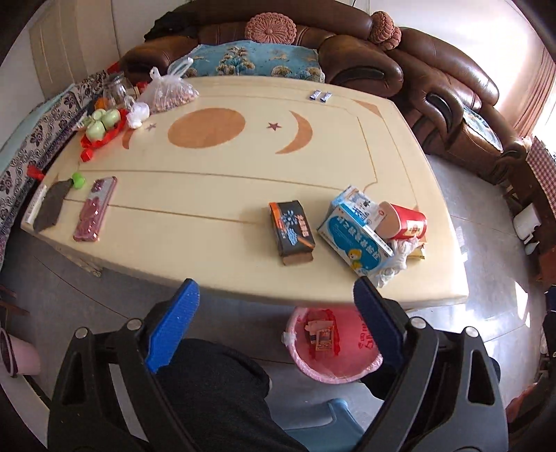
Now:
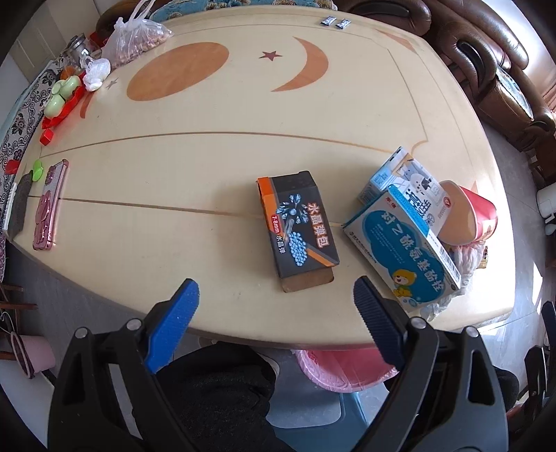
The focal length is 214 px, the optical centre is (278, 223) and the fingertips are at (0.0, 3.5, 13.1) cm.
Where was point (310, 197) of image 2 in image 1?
[299, 212]
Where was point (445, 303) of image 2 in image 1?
[389, 273]
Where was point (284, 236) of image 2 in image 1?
[285, 230]
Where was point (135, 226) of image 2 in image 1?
[178, 227]
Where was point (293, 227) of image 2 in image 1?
[289, 226]
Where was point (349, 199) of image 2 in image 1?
[321, 215]
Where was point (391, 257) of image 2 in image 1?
[345, 242]
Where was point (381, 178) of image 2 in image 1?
[337, 201]
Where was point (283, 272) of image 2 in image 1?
[284, 248]
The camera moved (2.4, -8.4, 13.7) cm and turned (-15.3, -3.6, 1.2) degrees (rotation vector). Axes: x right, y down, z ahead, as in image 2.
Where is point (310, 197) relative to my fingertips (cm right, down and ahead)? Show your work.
Match in image 1: (299, 212)
Lens distortion: small
Without the rotation = (299, 212) rotated by (15.3, 3.6, -1.2) degrees = (313, 151)
Shift in y = 151 − 197 = -46 px
Pixels from centre = 151 − 223 = -72 px
Depth = (focal length × move down − pixels from centre × move ahead) / shift = (214 × (-8.4) − (-72) × 13.7) / (-46) = (-1797.6 − (-986.4)) / (-46) = -811.2 / (-46) = 17.6 cm
Right of the camera = (x − centre x) × depth / focal length = (310 − 278) × 17.6 / 214 = 2.6 cm
Down from the camera = (y − centre y) × depth / focal length = (197 − 223) × 17.6 / 214 = -2.1 cm
From the fingertips = (right, down, depth) − fingertips = (2.6, -2.1, 17.6) − (0.0, 3.5, 13.1) = (2.6, -5.6, 4.5) cm
Is that point where the fingertips would close? no
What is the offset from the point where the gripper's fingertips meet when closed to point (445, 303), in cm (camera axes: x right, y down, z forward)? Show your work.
Match in image 1: (389, 273)
Lens distortion: too large to triangulate
Estimated depth ≈ 15.4 cm
Right of the camera ≈ 16.7 cm
Down from the camera ≈ 8.0 cm
From the fingertips = (right, down, depth) − fingertips = (16.7, 8.0, 15.4) − (0.0, 3.5, 13.1) = (16.7, 4.5, 2.3) cm
Is that point where the fingertips would close? no
